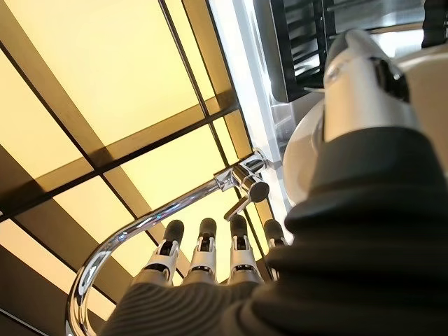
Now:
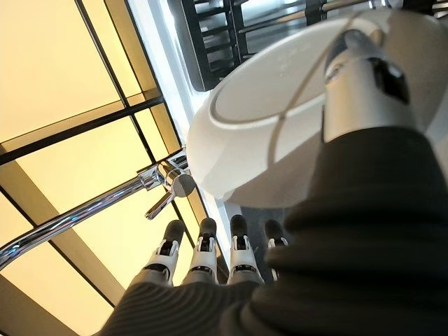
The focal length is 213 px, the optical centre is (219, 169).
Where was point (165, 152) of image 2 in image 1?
[235, 157]
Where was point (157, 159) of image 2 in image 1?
[230, 163]
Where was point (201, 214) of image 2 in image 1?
[266, 213]
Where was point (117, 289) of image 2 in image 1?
hidden
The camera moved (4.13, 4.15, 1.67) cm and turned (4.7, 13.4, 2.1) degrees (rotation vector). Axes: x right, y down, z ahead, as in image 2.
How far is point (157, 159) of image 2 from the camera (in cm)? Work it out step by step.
In image 1: (230, 163)
Lens distortion: small
Without the rotation = (230, 163) rotated by (-4.7, -13.4, -2.1) degrees = (180, 181)
Shift in x = 180 - 157 = 23 px
Pixels from centre = 180 - 219 = -39 px
Depth = (focal length * move right - pixels from centre * move ahead) / shift = (213 * 4.13 - (-39) * 1.67) / 23 = (879.69 - (-65.13)) / 23 = 944.82 / 23 = 41.1 cm
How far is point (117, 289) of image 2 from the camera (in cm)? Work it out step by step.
In image 1: hidden, so can't triangulate
Depth by eye ~ 50.3 cm
